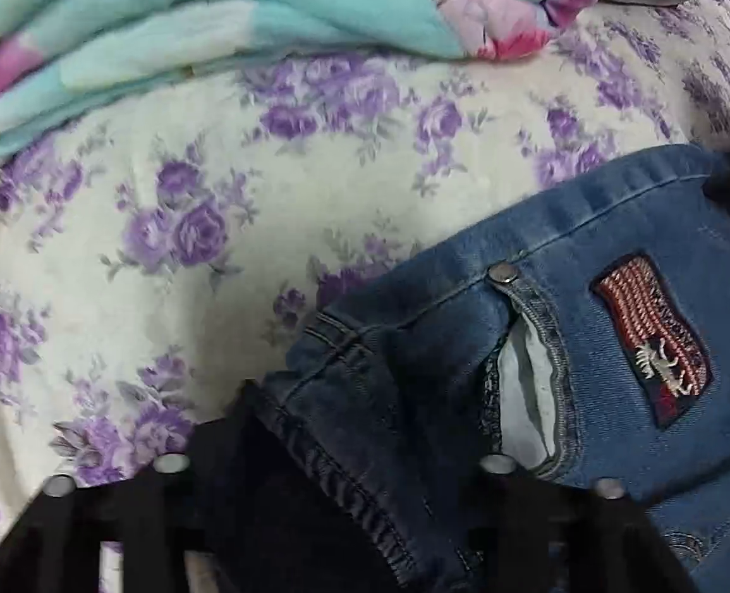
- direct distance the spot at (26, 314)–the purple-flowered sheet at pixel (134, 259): 56 millimeters
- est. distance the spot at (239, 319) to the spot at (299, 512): 61 millimeters
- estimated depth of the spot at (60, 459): 97 millimeters
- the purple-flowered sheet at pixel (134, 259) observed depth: 119 millimeters
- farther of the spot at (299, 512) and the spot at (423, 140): the spot at (423, 140)
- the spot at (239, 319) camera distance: 118 millimeters
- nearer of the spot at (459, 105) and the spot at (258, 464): the spot at (258, 464)
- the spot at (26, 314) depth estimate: 109 millimeters
